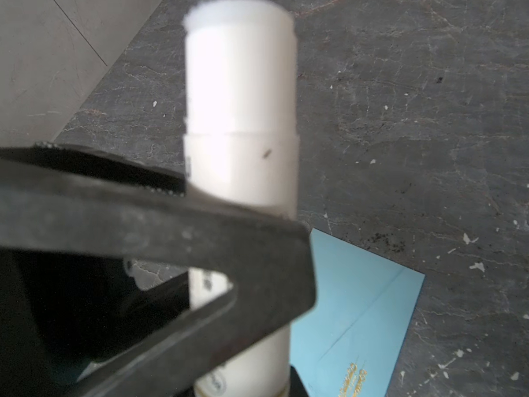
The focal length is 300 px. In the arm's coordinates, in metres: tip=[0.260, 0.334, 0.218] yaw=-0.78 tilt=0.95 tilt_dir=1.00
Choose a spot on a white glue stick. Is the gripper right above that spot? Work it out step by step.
White glue stick: pixel (240, 140)
Spot straight below the gripper: (240, 377)
Error right in the picture ≈ 0.017 m
Error up in the picture ≈ 0.038 m
Picture right, in the arm's axes = (cos(yaw), sin(yaw)) = (cos(-0.78), sin(-0.78)) = (0.711, -0.703)
Picture up, in the arm's axes = (-sin(yaw), cos(yaw)) = (0.703, 0.711)
Move = error right * picture right + error up * picture up = 0.017 * (0.711, -0.703) + 0.038 * (0.703, 0.711) = (0.039, 0.015) m
Target = tip + move = (0.260, 0.334) + (0.039, 0.015) = (0.299, 0.349) m
Length of the move = sqrt(0.039^2 + 0.015^2) = 0.042 m
Lined up (within 0.02 m)? 0.042 >= 0.02, so no
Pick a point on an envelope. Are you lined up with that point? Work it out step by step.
Envelope: pixel (349, 334)
Spot straight below the gripper: (240, 377)
Error right in the picture ≈ 0.044 m
Error up in the picture ≈ 0.025 m
Picture right, in the arm's axes = (cos(yaw), sin(yaw)) = (cos(-0.78), sin(-0.78)) = (0.711, -0.703)
Picture up, in the arm's axes = (-sin(yaw), cos(yaw)) = (0.703, 0.711)
Move = error right * picture right + error up * picture up = 0.044 * (0.711, -0.703) + 0.025 * (0.703, 0.711) = (0.049, -0.013) m
Target = tip + move = (0.260, 0.334) + (0.049, -0.013) = (0.309, 0.321) m
Length of the move = sqrt(0.049^2 + (-0.013)^2) = 0.051 m
Lined up (within 0.02 m)? 0.051 >= 0.02, so no
